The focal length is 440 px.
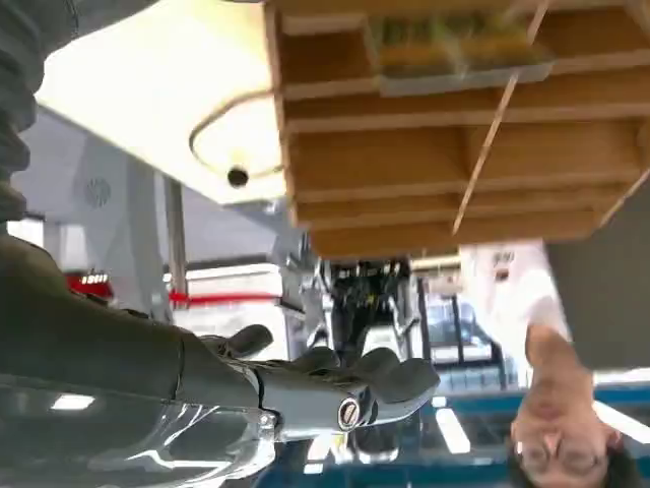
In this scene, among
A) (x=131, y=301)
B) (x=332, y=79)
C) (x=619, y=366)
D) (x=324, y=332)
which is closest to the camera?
(x=332, y=79)

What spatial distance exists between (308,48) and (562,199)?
0.19 m

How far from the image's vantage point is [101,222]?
4.468 ft

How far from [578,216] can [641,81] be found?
0.10 metres

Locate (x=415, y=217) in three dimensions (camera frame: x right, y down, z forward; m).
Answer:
(0.058, -0.017, 0.280)

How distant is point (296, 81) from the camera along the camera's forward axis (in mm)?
187

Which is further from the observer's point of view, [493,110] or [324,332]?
[324,332]

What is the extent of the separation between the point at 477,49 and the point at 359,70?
52 millimetres

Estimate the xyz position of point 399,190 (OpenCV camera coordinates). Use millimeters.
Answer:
(42, -30, 249)

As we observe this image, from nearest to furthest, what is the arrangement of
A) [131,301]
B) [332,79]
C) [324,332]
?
[332,79] → [131,301] → [324,332]

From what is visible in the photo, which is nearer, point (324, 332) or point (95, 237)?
point (95, 237)

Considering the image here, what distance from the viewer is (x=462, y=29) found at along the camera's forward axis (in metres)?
0.16

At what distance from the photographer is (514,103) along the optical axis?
0.21m

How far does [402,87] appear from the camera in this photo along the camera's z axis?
147 mm

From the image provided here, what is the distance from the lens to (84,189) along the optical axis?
1.39 m

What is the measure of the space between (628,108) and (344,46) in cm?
14.0

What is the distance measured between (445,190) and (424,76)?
4.61 inches

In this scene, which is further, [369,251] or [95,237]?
[95,237]

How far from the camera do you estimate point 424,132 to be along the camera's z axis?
254 millimetres

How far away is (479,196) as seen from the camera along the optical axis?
277 mm

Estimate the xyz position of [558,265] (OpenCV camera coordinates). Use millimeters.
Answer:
(171, 16, 322)

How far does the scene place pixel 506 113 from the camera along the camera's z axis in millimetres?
210

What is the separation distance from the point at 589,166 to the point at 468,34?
0.15 m
